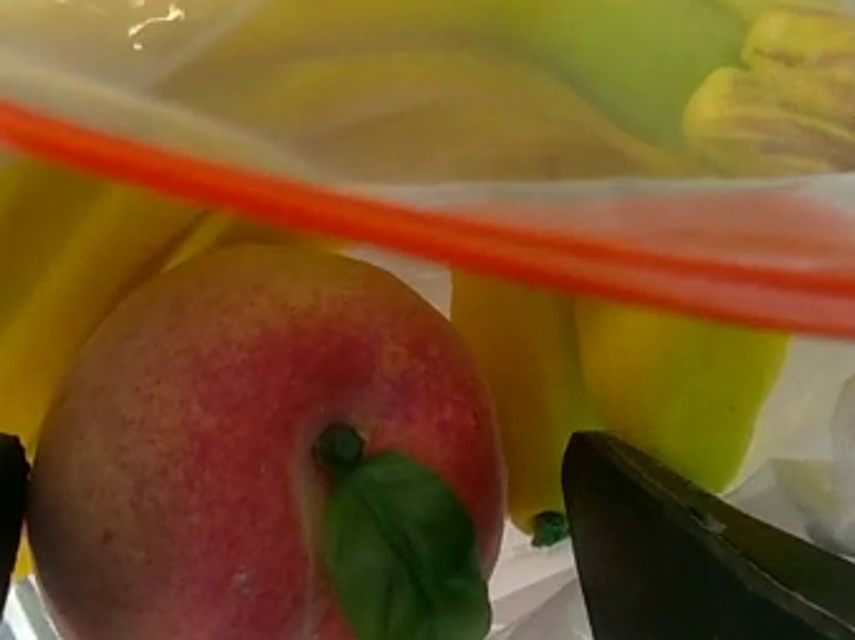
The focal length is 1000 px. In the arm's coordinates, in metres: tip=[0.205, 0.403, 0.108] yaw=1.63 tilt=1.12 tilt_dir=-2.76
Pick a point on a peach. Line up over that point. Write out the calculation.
Peach: at (254, 527)
Going straight down, the gripper lands at: (293, 454)
Gap right in the picture: about 0.007 m, after correcting for the viewing angle (in raw pixels, the point is left of the landing spot)
Gap up in the picture: about -0.009 m
Picture right, in the arm's axes = (cos(yaw), sin(yaw)) = (cos(1.63), sin(1.63)) = (-0.059, 0.998)
Picture up, in the arm's axes = (-sin(yaw), cos(yaw)) = (-0.998, -0.059)
Move = gap right * picture right + gap up * picture up = 0.007 * (-0.059, 0.998) + (-0.009) * (-0.998, -0.059) = (0.009, 0.008) m
Target = tip + move = (0.205, 0.403) + (0.009, 0.008) = (0.214, 0.411) m
Distance to move = sqrt(0.009^2 + 0.008^2) = 0.012 m
Lined up to begin with (within 0.02 m)? 0.012 < 0.02, so yes
